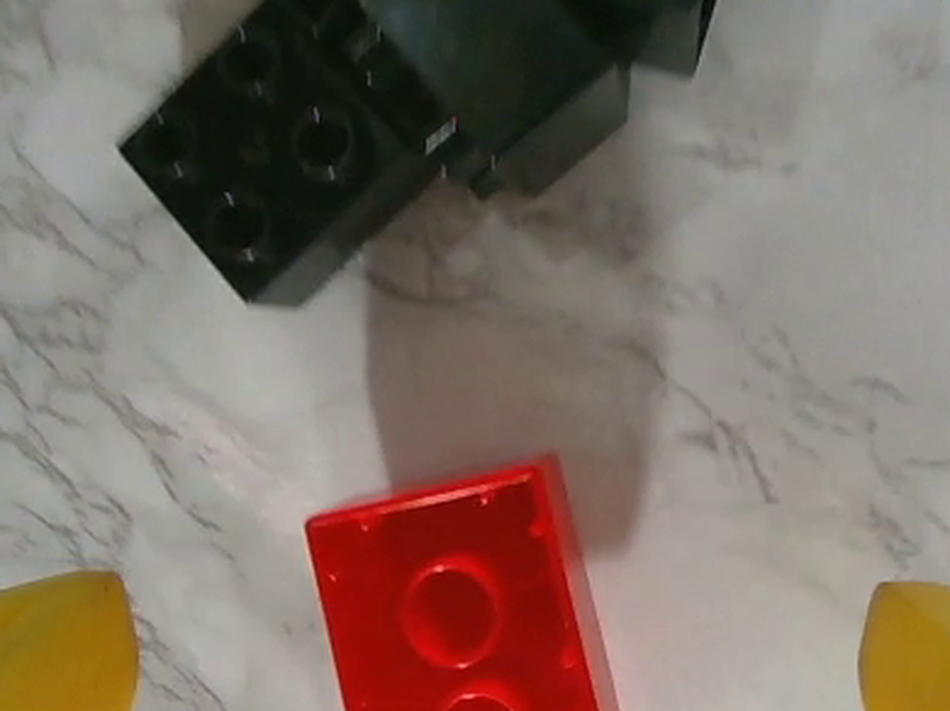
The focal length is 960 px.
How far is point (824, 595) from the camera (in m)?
0.13
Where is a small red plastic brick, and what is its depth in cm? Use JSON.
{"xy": [454, 585], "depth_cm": 12.0}
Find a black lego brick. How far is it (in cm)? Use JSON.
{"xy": [276, 166], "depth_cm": 13.1}
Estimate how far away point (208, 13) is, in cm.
15.7
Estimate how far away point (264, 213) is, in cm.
12.8
